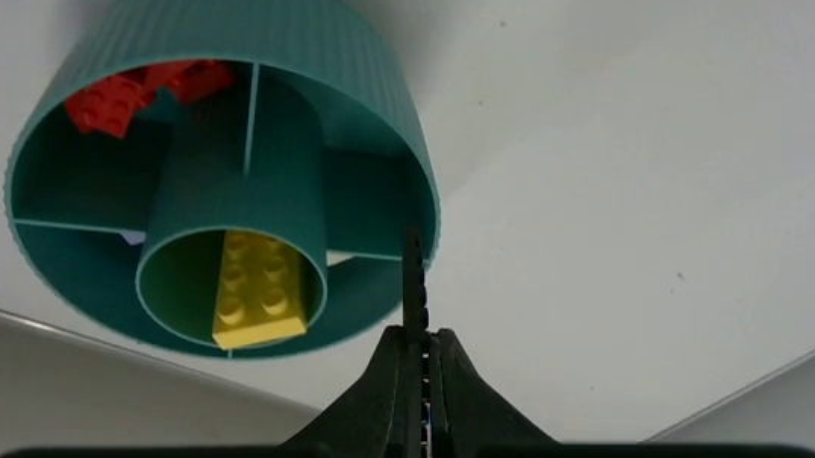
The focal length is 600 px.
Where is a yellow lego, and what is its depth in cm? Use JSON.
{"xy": [261, 281], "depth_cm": 21.8}
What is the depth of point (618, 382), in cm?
52.9
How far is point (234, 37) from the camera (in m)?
0.180
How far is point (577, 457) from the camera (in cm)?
3.4
